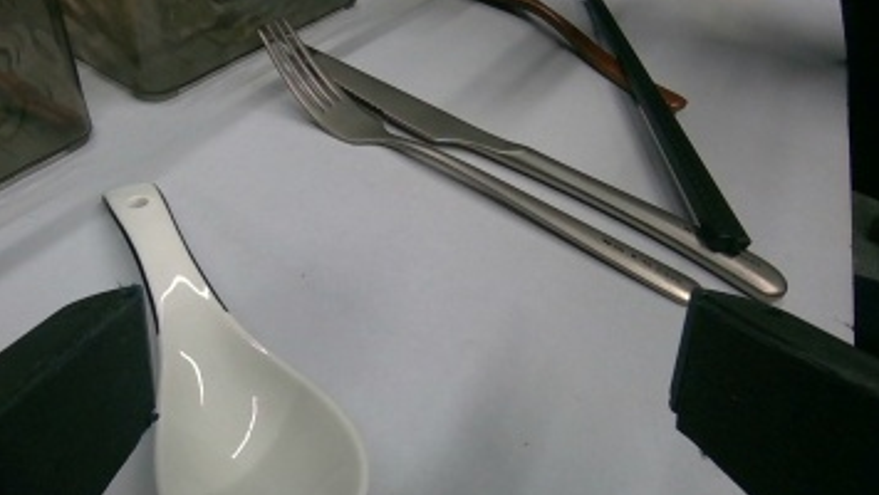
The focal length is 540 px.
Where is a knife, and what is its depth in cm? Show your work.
Position in the image: (744, 271)
Endpoints: (325, 70), (785, 290)
Apparent span = √((785 - 325)² + (290 - 70)²) = 510 px
Real span ≈ 19.8 cm
Distance from the camera = focal length · real span / apparent span = 540 · 19.8 / 510 = 21.0 cm
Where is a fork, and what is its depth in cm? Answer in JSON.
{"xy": [340, 115], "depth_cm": 22.3}
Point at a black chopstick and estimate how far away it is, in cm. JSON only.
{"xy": [719, 226], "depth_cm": 19.6}
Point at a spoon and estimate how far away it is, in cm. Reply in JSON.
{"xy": [261, 449], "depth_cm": 12.3}
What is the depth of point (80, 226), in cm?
17.0
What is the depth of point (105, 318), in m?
0.072
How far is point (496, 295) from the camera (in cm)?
17.6
